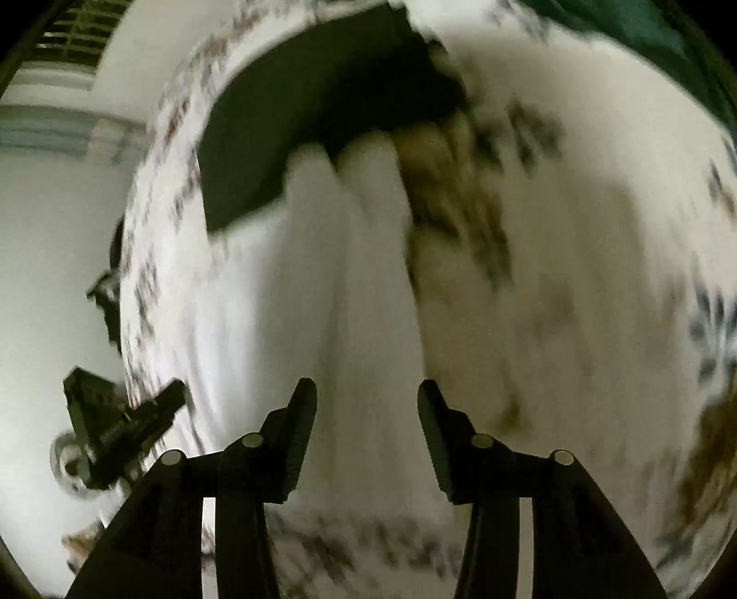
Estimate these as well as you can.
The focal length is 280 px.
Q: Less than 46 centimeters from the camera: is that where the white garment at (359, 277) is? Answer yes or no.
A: Yes
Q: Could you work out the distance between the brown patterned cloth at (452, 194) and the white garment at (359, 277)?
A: 10.5 centimeters
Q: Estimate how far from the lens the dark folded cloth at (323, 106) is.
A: 21.8 centimeters
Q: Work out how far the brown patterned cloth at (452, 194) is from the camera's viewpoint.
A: 20.5 centimeters
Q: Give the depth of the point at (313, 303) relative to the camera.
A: 26.6 centimeters
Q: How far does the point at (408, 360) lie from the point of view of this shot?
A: 22.0 centimeters
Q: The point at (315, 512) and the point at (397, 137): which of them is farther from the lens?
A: The point at (315, 512)
